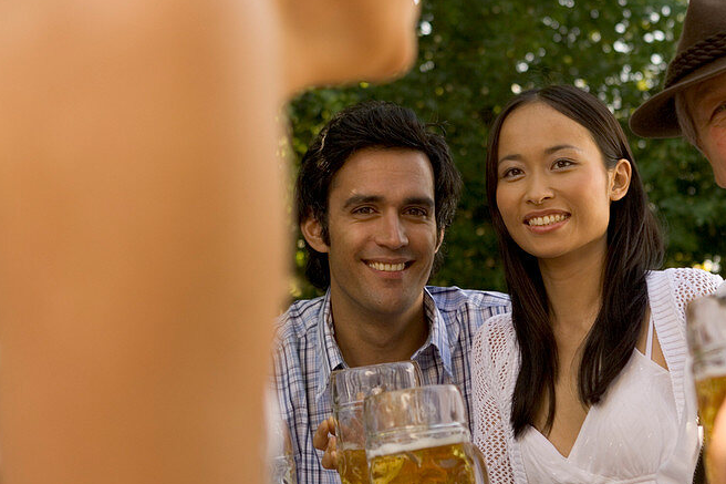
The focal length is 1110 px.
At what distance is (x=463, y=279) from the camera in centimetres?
865

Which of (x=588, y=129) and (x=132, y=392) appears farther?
(x=588, y=129)

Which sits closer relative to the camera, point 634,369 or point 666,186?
point 634,369

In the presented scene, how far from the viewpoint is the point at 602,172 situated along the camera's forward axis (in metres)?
4.49

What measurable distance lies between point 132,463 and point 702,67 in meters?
2.88

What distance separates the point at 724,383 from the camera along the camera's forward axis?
1.46 m

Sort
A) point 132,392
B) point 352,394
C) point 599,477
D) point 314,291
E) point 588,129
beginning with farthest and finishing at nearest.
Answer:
point 314,291
point 588,129
point 599,477
point 352,394
point 132,392

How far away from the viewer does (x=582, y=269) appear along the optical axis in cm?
443

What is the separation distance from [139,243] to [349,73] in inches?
21.9

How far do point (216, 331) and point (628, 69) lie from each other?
354 inches

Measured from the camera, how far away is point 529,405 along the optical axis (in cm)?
407

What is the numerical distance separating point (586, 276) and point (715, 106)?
1142 mm

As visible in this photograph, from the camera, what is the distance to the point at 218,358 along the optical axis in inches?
30.5

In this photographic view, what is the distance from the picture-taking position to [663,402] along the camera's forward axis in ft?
12.8

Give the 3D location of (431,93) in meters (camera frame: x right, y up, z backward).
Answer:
(0.54, 1.18, -8.76)

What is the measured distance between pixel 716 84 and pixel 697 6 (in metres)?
0.26

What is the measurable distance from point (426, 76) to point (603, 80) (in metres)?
1.53

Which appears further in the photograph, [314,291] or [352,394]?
[314,291]

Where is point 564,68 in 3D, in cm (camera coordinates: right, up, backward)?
(168, 144, -904)

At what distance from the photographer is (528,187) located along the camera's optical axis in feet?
14.6

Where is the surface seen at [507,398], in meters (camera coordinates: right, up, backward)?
(0.56, -0.60, -4.25)

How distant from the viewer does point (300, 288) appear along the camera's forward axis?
9279 mm

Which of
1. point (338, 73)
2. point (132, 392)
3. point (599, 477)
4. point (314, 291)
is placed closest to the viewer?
point (132, 392)
